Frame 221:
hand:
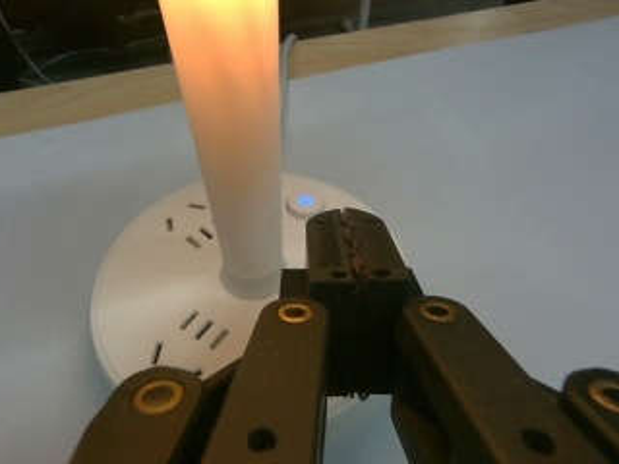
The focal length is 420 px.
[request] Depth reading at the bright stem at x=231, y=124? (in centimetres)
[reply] Its depth is about 9.3 cm.
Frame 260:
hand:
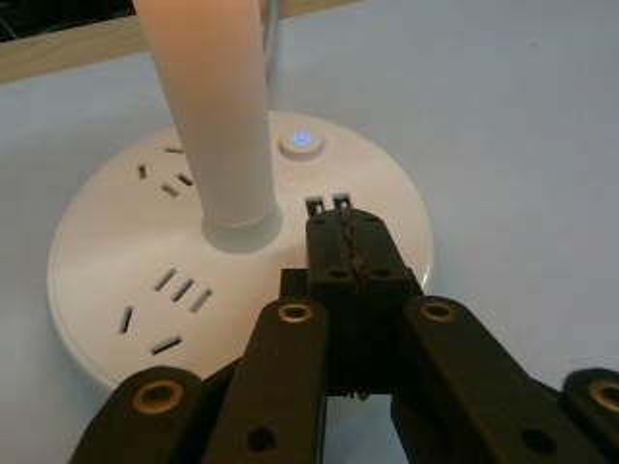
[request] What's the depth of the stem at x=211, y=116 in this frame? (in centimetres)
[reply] It's roughly 8.5 cm from the lens.
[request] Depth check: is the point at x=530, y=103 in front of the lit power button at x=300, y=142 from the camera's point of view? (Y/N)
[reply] N
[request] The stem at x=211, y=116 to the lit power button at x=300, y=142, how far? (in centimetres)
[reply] It comes to 6.5 cm.
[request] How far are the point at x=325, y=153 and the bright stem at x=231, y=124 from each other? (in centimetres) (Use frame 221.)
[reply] roughly 15.7 cm
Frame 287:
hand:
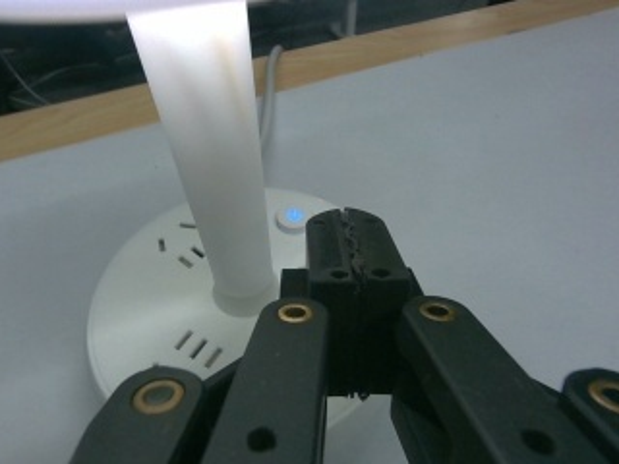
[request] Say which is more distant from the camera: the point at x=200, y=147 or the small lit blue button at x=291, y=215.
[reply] The small lit blue button at x=291, y=215 is more distant.
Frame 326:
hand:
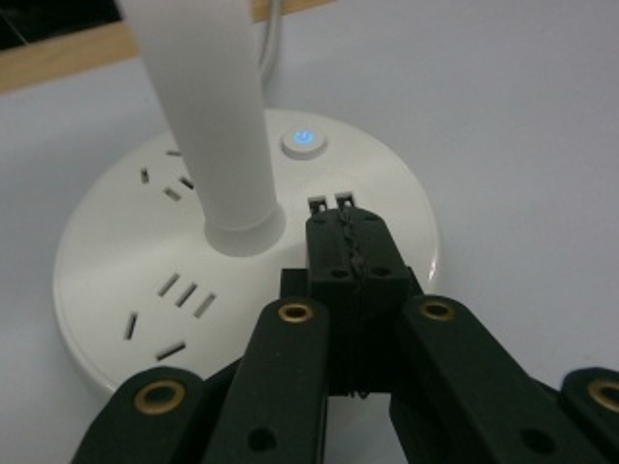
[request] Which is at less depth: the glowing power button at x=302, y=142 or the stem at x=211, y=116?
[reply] Closer: the stem
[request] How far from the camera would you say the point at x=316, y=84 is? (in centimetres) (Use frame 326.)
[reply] Around 21.8 cm.
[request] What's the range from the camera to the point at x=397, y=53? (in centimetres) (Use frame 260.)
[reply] Roughly 24.2 cm from the viewpoint.
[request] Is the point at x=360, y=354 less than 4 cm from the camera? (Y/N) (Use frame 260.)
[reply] N
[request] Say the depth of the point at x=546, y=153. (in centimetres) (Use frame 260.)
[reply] Estimated at 18.9 cm.
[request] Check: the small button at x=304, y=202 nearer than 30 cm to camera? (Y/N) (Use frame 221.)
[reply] Y
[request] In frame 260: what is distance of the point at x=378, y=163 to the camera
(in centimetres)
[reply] Close to 14.4 cm.
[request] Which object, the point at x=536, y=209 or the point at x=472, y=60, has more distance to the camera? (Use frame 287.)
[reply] The more distant is the point at x=472, y=60.
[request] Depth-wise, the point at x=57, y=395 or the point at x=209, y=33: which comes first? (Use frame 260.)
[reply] It looks like the point at x=209, y=33 is nearer.
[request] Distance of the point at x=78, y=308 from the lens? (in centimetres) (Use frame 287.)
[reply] About 18.4 cm from the camera.
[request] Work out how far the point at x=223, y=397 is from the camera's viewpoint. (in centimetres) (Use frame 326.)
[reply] 6.5 cm.
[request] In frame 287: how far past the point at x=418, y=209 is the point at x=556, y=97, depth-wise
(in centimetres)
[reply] The point at x=556, y=97 is farther by 7.6 cm.
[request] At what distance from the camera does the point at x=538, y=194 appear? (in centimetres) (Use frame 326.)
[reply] Close to 16.7 cm.
